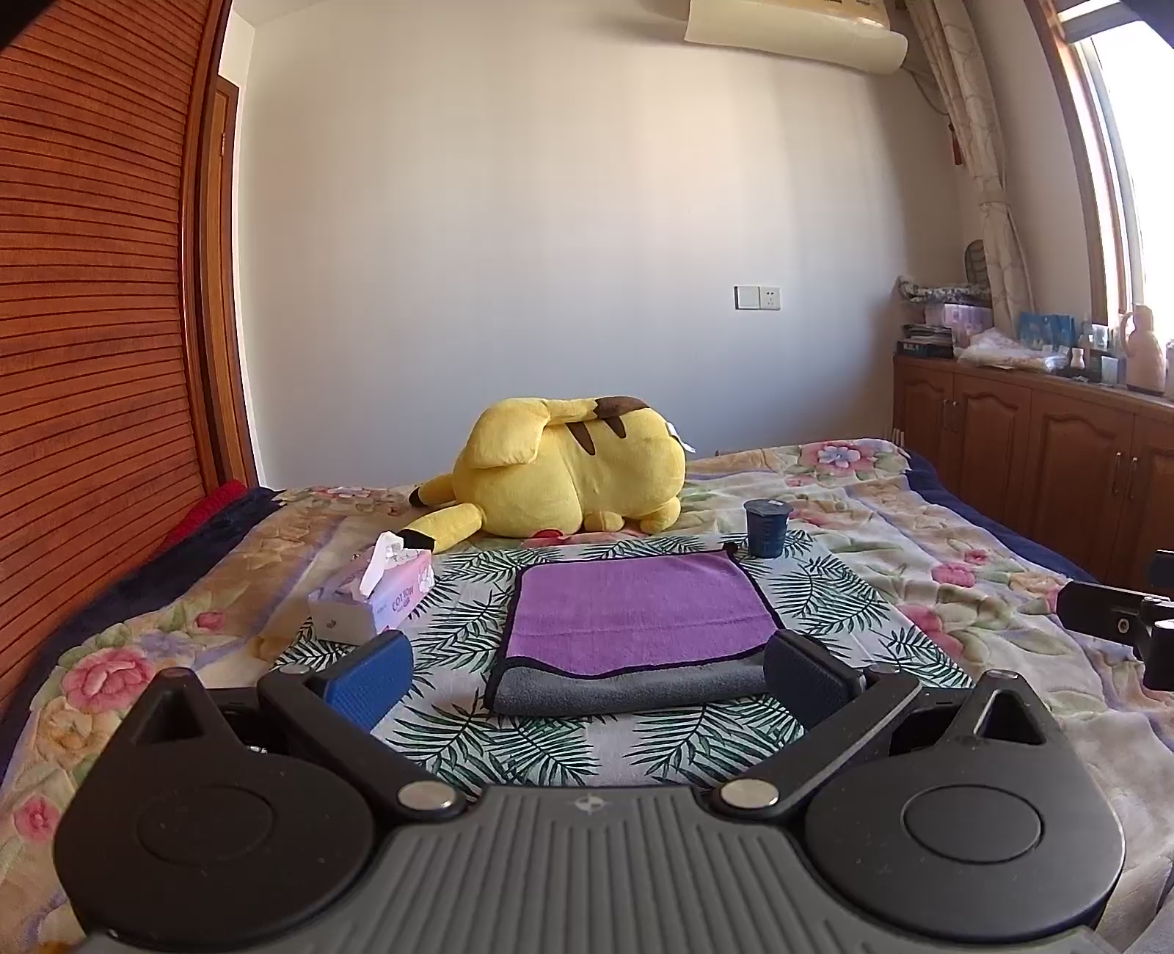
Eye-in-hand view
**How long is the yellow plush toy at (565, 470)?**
0.38 meters

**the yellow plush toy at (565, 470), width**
0.21 meters

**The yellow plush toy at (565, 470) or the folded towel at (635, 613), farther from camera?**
the yellow plush toy

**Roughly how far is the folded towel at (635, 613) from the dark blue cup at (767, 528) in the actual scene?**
0.23 meters

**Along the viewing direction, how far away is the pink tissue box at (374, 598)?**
0.52 meters

